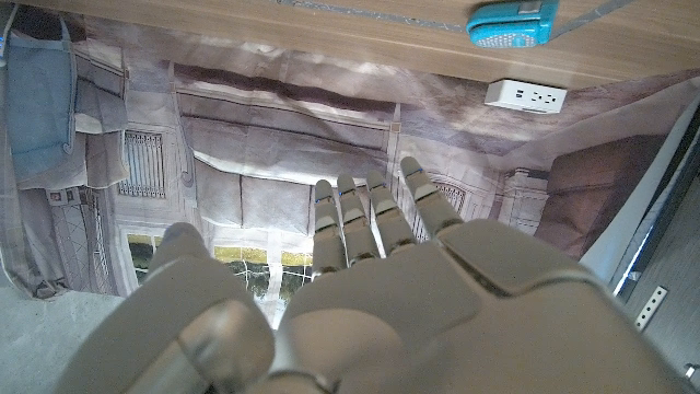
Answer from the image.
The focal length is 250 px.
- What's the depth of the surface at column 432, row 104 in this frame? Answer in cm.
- 62.9 centimeters
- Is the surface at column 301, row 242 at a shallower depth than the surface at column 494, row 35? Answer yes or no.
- no
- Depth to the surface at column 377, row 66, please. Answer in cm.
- 61.3 centimeters
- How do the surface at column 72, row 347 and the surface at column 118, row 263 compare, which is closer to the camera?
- the surface at column 118, row 263
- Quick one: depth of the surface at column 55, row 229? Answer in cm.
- 82.8 centimeters
